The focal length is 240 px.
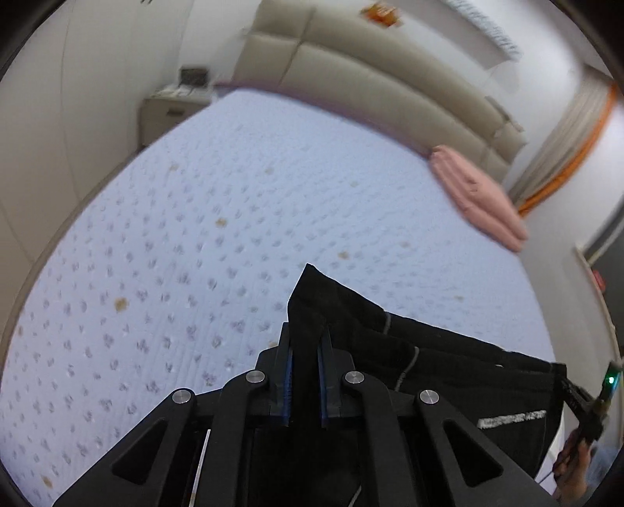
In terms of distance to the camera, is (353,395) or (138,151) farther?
(138,151)

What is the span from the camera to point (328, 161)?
700 mm

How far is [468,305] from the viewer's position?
516 millimetres

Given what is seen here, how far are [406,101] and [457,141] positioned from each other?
42.2cm

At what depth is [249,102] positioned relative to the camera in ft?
2.867

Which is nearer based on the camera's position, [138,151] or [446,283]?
[446,283]

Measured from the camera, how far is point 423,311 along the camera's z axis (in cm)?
44.1

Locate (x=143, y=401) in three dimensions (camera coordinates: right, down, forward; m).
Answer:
(-0.184, 0.150, 0.195)

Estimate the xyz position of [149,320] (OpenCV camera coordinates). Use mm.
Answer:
(-201, 67, 255)

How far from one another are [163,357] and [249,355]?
0.109m

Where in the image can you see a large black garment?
[449, 374]

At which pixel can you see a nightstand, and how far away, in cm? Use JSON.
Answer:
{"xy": [172, 113], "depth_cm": 106.3}

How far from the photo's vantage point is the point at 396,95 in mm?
1023

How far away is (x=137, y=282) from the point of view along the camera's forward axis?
0.906ft

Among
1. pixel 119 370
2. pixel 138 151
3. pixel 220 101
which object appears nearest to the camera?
pixel 119 370

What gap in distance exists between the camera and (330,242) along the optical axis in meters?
0.463

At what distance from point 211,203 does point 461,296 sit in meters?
0.610

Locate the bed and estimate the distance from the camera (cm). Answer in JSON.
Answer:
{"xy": [234, 218], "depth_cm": 41.1}

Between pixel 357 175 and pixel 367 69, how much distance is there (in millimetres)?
826

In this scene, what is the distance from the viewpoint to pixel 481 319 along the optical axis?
0.502 m
